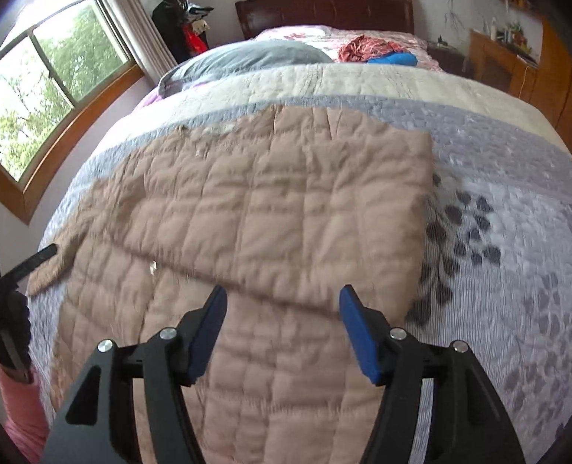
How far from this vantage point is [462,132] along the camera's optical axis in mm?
232

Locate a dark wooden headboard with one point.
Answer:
(320,9)

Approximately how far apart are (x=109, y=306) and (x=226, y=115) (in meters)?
0.363

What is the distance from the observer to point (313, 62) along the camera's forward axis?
0.644 meters

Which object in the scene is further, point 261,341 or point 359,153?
point 359,153

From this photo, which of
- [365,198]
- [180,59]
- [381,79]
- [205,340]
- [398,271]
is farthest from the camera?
[180,59]

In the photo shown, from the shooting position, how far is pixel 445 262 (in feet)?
0.559

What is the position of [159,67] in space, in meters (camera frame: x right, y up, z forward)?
(-1.041, 1.372, 1.287)

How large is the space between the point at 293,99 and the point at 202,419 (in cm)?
44.6

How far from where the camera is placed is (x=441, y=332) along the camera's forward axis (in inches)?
5.66

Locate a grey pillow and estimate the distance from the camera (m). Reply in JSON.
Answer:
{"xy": [245, 58], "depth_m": 0.654}

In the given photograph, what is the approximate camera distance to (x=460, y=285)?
0.156 metres

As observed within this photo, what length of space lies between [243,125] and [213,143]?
0.052 metres

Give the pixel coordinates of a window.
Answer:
[53, 83]

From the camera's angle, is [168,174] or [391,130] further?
[168,174]

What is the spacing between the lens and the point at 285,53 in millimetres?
628

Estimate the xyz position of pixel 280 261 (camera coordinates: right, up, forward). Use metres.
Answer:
(-0.005, -0.024, 0.178)

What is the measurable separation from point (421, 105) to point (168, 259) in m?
0.418

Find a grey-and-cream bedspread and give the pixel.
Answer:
(506, 198)

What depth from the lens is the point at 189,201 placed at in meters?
0.235

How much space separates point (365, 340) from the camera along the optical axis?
0.077m
